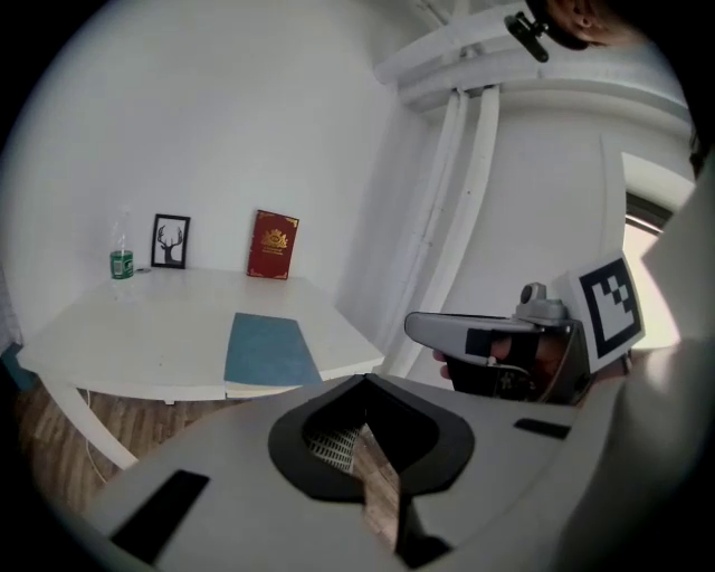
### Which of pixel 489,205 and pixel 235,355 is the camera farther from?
pixel 489,205

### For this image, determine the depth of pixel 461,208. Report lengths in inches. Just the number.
22

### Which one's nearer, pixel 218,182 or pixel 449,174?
pixel 218,182

